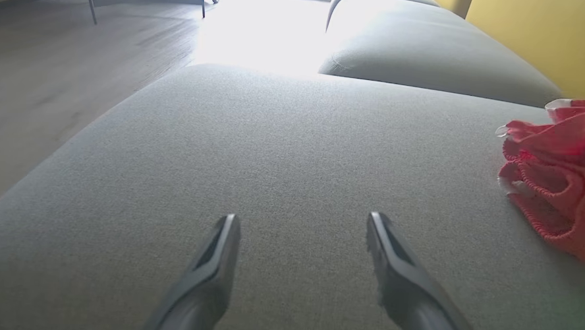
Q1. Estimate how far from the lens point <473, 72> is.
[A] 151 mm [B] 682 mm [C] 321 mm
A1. [B]

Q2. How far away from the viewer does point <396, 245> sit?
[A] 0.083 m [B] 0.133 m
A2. [A]

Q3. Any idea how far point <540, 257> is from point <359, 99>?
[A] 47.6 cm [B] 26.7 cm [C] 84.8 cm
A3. [B]

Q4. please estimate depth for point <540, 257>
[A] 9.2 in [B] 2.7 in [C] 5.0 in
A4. [A]

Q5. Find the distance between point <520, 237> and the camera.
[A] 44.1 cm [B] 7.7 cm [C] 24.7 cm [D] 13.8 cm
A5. [C]

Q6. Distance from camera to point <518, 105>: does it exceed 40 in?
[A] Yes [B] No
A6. [B]

